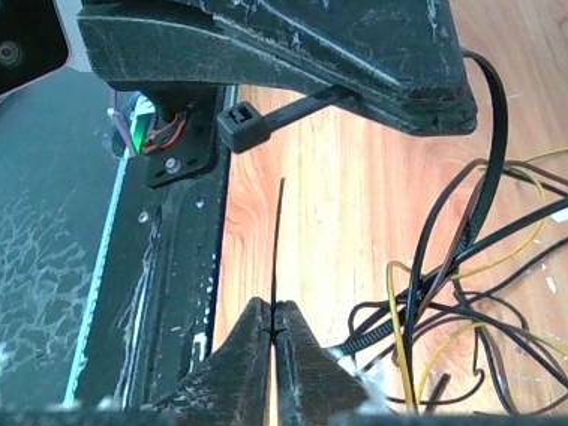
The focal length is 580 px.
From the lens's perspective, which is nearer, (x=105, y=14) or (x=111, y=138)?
(x=105, y=14)

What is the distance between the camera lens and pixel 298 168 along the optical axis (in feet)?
1.430

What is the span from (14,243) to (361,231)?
0.395 metres

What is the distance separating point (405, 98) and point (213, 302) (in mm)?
324

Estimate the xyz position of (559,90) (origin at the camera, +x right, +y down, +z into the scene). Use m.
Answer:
(0.167, -0.074, 0.356)

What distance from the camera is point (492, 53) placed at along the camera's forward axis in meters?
0.399

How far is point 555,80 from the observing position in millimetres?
361

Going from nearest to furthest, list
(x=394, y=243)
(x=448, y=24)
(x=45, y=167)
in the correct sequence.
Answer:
1. (x=448, y=24)
2. (x=394, y=243)
3. (x=45, y=167)

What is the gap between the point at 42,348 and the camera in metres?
0.483

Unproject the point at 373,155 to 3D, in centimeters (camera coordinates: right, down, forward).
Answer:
(6.2, -3.9, 40.5)

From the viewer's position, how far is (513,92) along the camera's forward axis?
0.373m

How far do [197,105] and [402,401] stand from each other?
13.20 inches

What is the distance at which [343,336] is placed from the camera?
34.3cm

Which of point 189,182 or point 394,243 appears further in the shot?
point 189,182

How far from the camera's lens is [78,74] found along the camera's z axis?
727 millimetres

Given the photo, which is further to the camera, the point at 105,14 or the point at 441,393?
the point at 441,393

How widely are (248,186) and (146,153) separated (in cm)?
14.5

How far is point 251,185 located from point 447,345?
206mm

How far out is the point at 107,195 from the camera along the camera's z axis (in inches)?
21.71

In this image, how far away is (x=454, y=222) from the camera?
34.5 cm

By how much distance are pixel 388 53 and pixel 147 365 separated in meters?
0.352

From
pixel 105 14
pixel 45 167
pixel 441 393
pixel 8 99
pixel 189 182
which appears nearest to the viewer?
pixel 105 14

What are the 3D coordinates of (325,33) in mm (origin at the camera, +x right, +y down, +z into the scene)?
(8, -35, 117)
